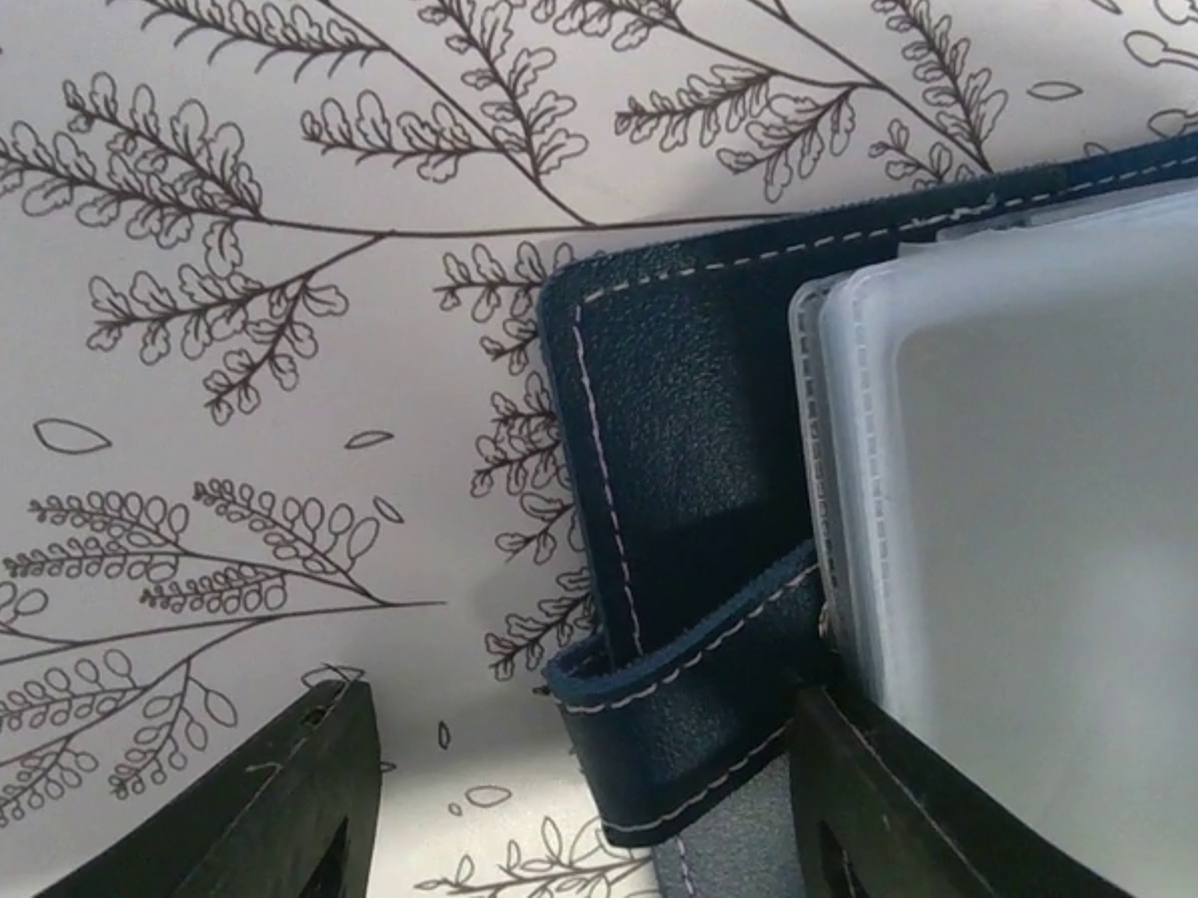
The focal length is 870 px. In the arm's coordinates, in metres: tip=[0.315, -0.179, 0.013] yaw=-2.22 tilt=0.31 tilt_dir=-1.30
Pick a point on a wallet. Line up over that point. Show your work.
Wallet: pixel (714, 496)
Spot straight below the gripper: (589, 728)
Error right in the picture ≈ 0.015 m
Error up in the picture ≈ 0.025 m
Picture right, in the arm's axes = (cos(yaw), sin(yaw)) = (cos(-2.22), sin(-2.22)) = (-0.605, -0.797)
Picture up, in the arm's axes = (-sin(yaw), cos(yaw)) = (0.797, -0.605)
Move = error right × picture right + error up × picture up = 0.015 × (-0.605, -0.797) + 0.025 × (0.797, -0.605) = (0.011, -0.027) m
Target = tip + move = (0.315, -0.179) + (0.011, -0.027) = (0.326, -0.206) m
Length of the move = √(0.011² + (-0.027)²) = 0.029 m
Lined up to begin with (within 0.02 m)? 0.029 ≥ 0.02, so no
